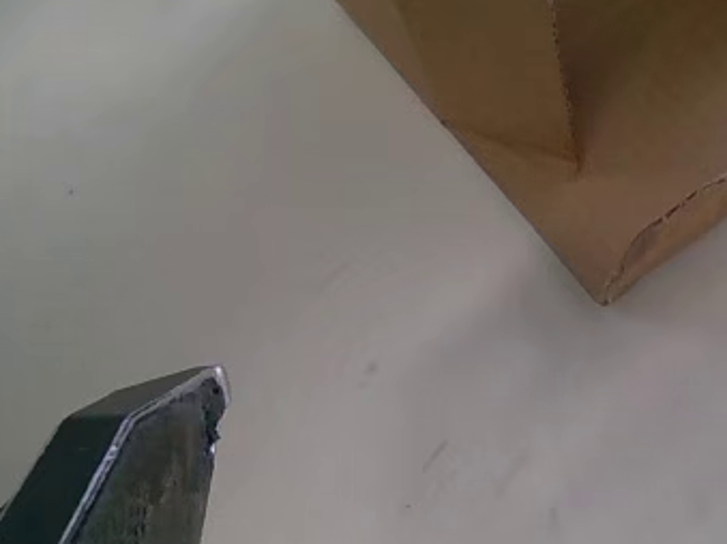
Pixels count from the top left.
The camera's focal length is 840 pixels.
Along the camera's viewing axis, point <560, 427> is 0.15 meters out.
Comparing how far point <535, 108> and point <610, 510> are from the camera, the nearer is point <610, 510>.
Between point <76, 489> and point <698, 341>, the one lying at greater depth is point <698, 341>.
Of point <668, 110> and point <567, 497>, the more remote from the camera is point <668, 110>.
Measured point to point, point <698, 341> and point <560, 427> are 0.03 meters apart.
